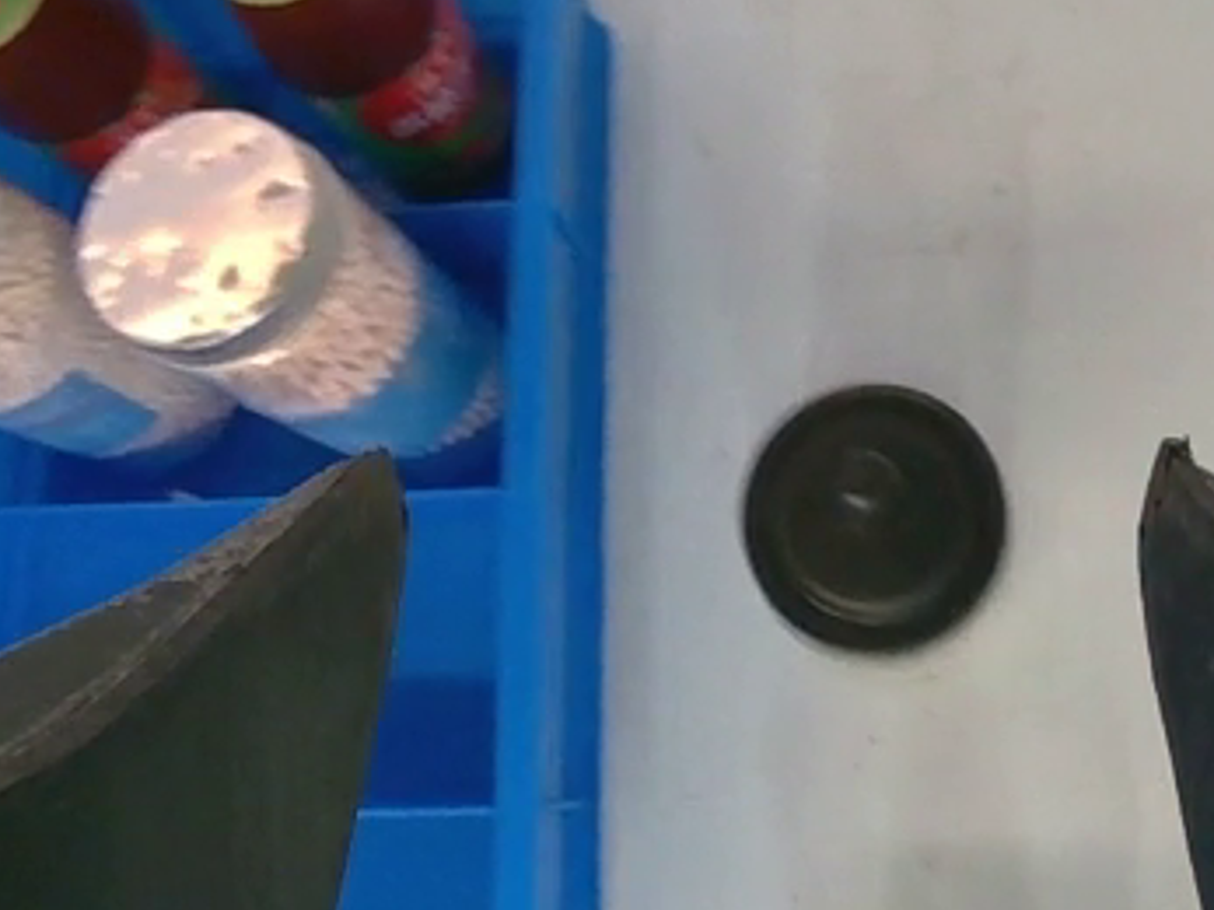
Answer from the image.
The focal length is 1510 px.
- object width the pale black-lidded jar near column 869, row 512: 6 centimetres
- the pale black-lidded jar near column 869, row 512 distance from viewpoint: 34 centimetres
